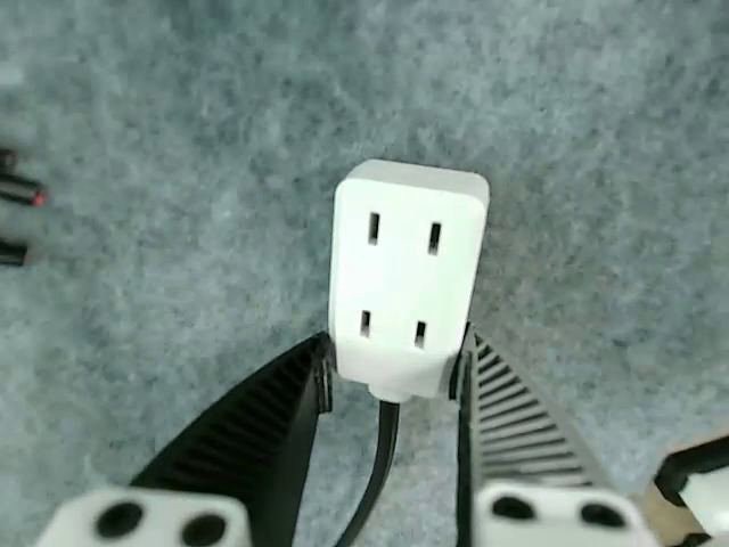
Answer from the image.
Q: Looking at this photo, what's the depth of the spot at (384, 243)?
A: Approximately 4.2 in.
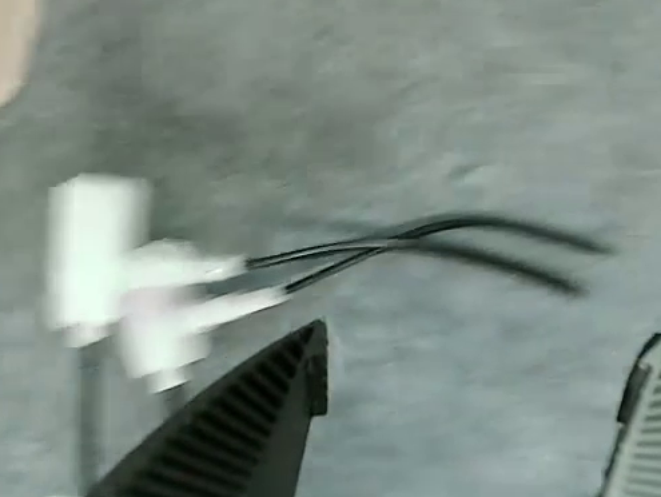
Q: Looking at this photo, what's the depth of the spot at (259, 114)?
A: Approximately 9.8 in.
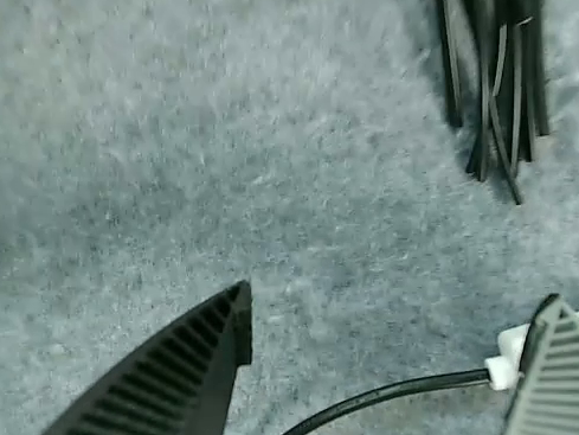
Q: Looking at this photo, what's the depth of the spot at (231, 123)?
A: Approximately 8.6 in.
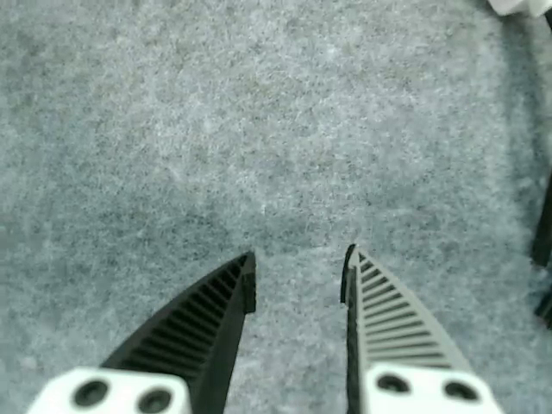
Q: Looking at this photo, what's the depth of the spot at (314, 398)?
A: Approximately 5.5 in.
